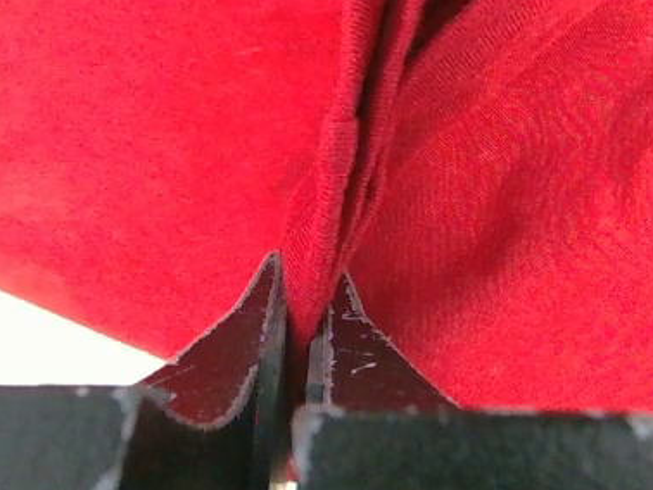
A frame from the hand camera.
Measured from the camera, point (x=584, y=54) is 6 inches away.
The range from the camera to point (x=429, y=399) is 3 inches.
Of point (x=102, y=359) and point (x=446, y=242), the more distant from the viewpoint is point (x=102, y=359).
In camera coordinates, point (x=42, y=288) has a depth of 8 inches.
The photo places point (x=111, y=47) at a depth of 7 inches.
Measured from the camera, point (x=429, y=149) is 6 inches away.
